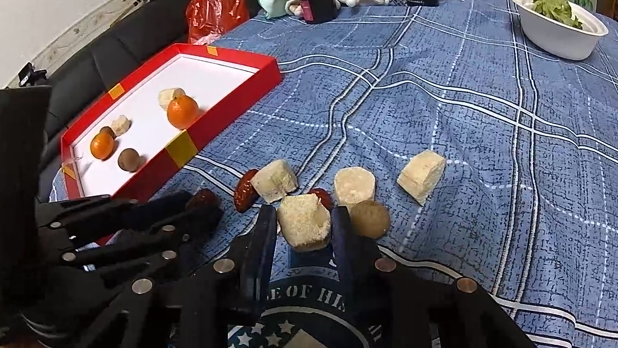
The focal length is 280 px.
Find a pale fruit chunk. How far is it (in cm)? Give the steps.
Location: (304, 222)
Edges: (300, 195), (308, 250)
Apparent size = √((308 - 300)² + (250 - 195)²) = 56 px
True size ≈ 2.5 cm
Distance from the camera = focal length × true size / apparent size = 280 × 2.5 / 56 = 12.5 cm
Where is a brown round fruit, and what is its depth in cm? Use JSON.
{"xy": [369, 217], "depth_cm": 13.7}
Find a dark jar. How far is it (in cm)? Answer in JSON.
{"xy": [317, 3], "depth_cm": 38.7}
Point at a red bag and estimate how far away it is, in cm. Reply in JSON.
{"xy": [214, 8], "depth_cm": 86.3}
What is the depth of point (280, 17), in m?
0.467
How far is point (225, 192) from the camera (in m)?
0.197
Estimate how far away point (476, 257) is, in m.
0.111
